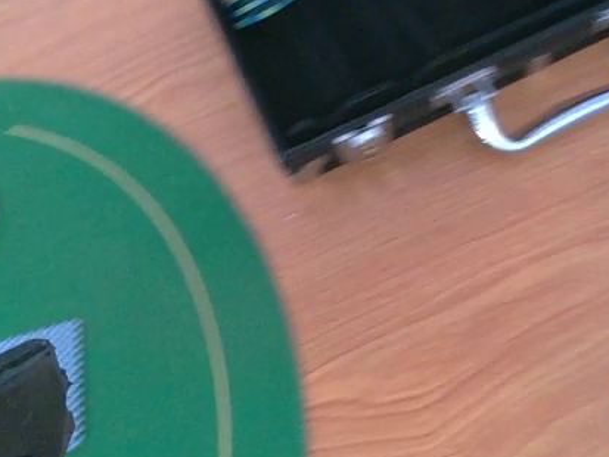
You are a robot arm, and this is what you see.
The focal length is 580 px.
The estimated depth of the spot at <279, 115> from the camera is 29.5 cm.
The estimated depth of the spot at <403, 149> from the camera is 30.5 cm.
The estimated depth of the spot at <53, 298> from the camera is 31.4 cm.
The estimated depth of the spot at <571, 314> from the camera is 25.5 cm.
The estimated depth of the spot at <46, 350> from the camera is 9.6 cm.
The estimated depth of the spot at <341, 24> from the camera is 31.6 cm.
